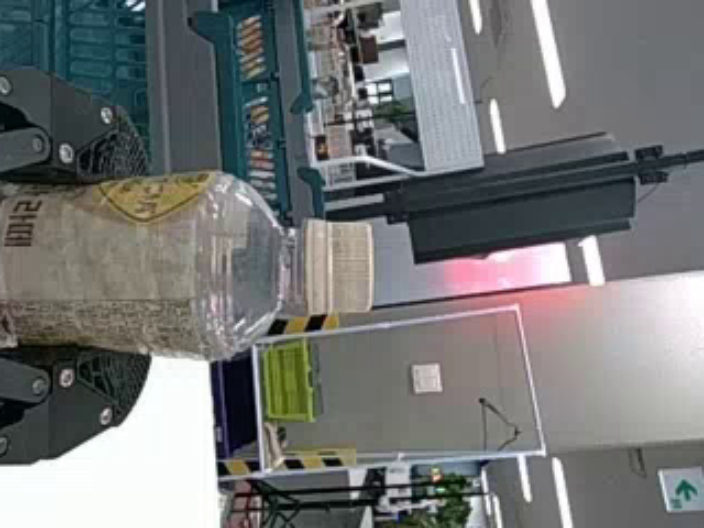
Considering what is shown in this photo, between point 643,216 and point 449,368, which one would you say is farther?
point 643,216

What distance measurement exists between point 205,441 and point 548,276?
1901 millimetres

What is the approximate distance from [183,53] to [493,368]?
211.5 cm

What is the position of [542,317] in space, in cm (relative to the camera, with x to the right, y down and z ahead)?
(84.6, 24.1, 219.7)

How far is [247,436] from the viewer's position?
206.2 centimetres

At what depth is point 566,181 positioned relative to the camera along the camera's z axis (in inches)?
59.72

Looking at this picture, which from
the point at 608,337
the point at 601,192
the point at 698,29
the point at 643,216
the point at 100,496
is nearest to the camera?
the point at 100,496

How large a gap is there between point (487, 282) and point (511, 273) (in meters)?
0.115

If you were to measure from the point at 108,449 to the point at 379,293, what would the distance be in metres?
1.877

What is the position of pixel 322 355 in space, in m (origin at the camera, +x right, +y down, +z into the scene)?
(-0.147, 0.438, 2.294)

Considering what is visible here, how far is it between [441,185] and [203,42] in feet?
4.495

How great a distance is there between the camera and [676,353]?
6.911 feet

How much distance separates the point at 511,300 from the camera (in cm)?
222.9

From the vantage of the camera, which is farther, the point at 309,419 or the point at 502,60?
the point at 502,60

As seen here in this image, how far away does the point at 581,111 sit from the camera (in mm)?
3993

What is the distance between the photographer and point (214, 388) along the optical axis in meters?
1.776

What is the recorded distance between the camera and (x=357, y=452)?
7.197 ft

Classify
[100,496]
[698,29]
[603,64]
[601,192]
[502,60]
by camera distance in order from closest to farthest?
[100,496] < [601,192] < [698,29] < [603,64] < [502,60]

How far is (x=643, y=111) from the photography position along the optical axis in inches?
125.61

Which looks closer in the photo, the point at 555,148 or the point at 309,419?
the point at 555,148

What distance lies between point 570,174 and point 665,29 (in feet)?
7.210

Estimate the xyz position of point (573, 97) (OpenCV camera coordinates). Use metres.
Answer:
(1.851, -1.401, 4.127)

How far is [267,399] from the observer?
1984 mm
